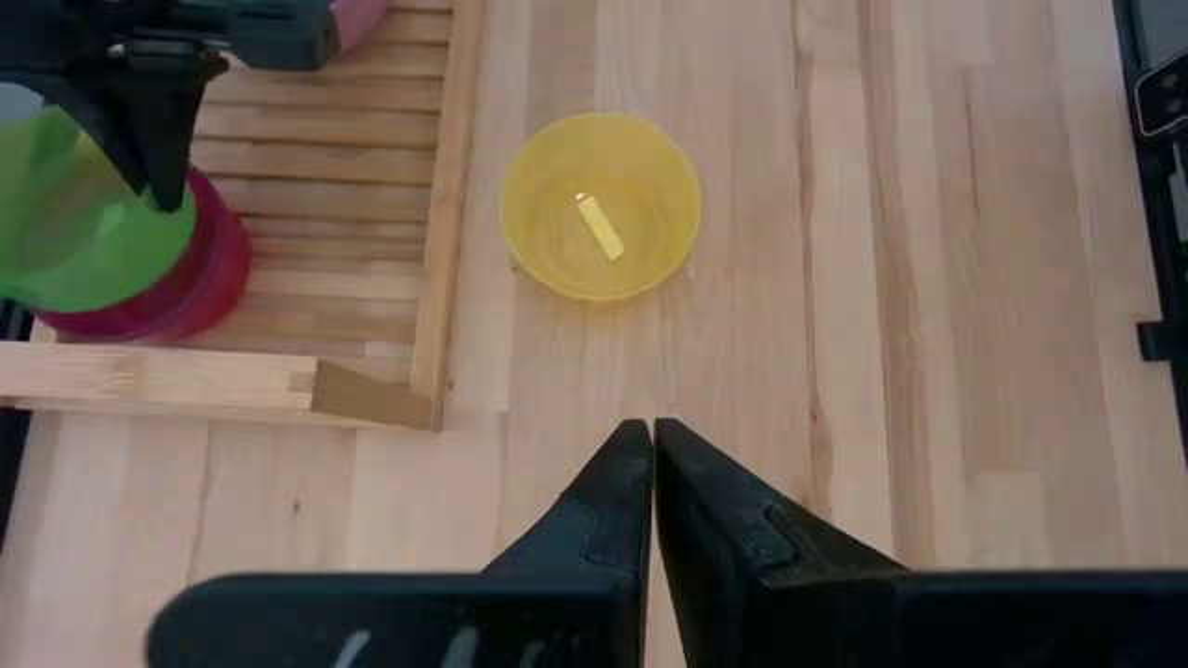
What's the minimum gripper opening that fits around the yellow bowl at (604, 206) (mm)? No need to be exact. Leave out the unit.
121
Estimate how far the red bowl at (188, 284) lies from the yellow bowl at (604, 206) in the physical scene. (in mm) No need to be exact. Leave out the unit.
251
